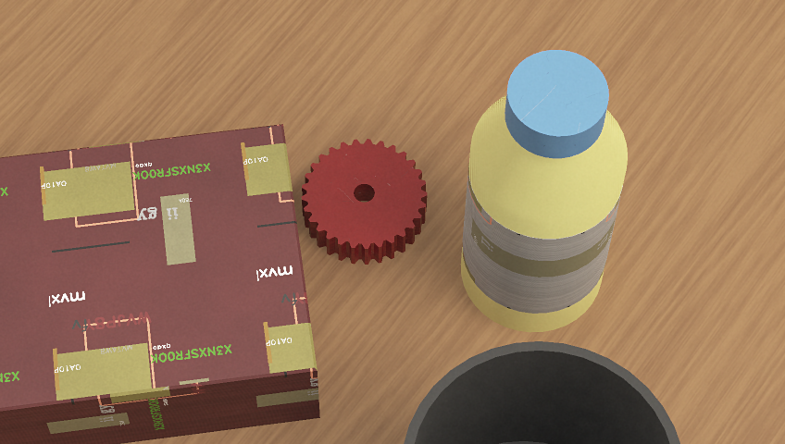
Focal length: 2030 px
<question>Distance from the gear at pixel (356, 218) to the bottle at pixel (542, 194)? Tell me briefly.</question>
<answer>That's roughly 10.0 cm.</answer>
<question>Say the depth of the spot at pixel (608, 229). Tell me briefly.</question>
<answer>64.6 cm.</answer>
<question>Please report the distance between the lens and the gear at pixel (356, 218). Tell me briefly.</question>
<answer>Somewhere near 69.5 cm.</answer>
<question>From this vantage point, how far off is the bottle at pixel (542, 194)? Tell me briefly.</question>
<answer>About 61.3 cm from the camera.</answer>
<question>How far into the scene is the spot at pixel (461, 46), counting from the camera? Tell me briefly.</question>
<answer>74.2 cm.</answer>
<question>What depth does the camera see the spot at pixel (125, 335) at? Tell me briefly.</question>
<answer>64.2 cm.</answer>
